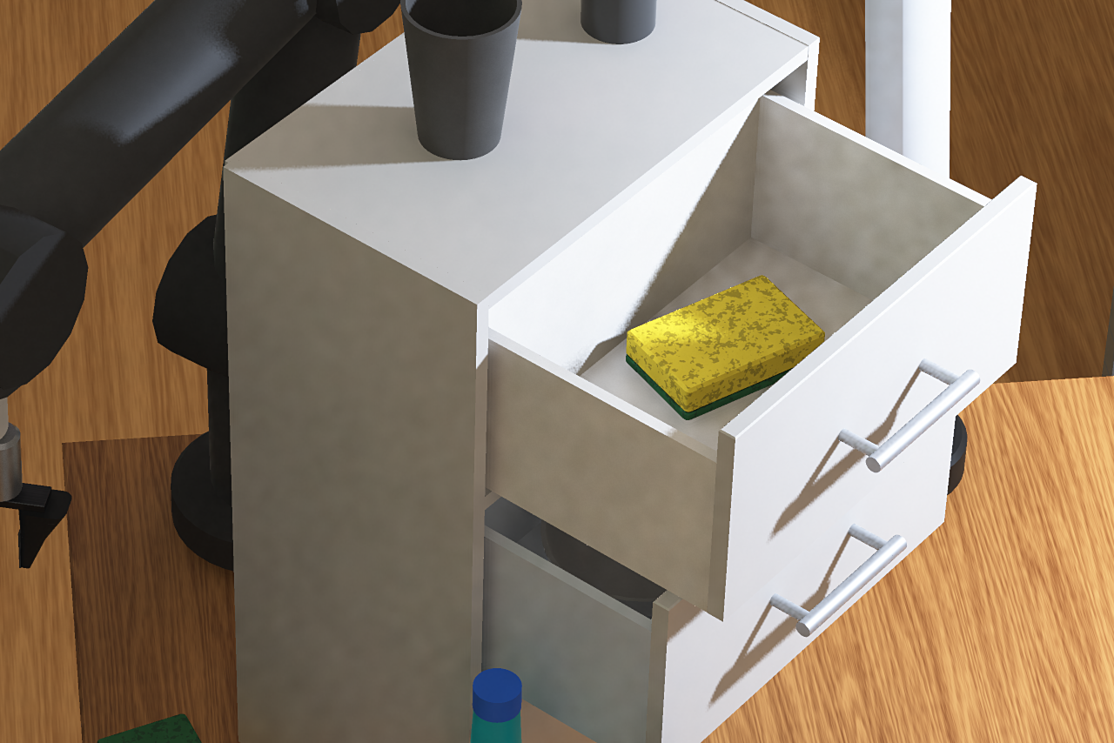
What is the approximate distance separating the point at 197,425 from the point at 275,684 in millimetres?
1646

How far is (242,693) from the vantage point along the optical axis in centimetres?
316.2

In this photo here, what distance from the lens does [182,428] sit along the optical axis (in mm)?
4756

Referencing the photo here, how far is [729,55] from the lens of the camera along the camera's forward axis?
2.968m

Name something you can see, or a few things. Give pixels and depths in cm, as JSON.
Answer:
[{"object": "cup", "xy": [460, 71], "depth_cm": 282.9}]

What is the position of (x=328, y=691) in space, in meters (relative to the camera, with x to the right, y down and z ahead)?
(-0.147, 0.206, 3.094)

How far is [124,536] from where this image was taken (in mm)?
3343

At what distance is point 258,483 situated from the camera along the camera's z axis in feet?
9.915

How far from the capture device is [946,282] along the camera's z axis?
2.859 m

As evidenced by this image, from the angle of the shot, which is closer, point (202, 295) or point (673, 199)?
point (673, 199)

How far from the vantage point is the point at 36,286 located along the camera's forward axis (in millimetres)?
2867

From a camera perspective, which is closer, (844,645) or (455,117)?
(455,117)

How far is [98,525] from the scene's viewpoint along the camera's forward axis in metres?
3.351

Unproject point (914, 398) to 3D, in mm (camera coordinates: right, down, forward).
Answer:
(216, 16, 2896)

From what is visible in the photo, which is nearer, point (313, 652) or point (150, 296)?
point (313, 652)

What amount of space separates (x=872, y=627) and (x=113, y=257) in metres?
1.815

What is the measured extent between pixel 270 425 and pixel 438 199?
21.5 centimetres

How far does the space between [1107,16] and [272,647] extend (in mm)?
2405
